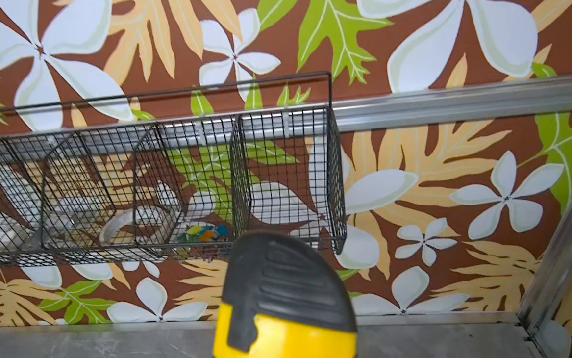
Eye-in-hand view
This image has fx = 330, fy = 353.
Q1. At what distance from the camera does the spot at pixel (31, 196) appear? In millimetres, please.
A1. 512 millimetres

Q2. What depth does the camera see the spot at pixel (130, 61) at? In millimetres, please.
A2. 425 millimetres

Q3. Verify: the spot at pixel (209, 273) has smaller depth from the camera than the spot at pixel (42, 47). (Y/N)
A3. N

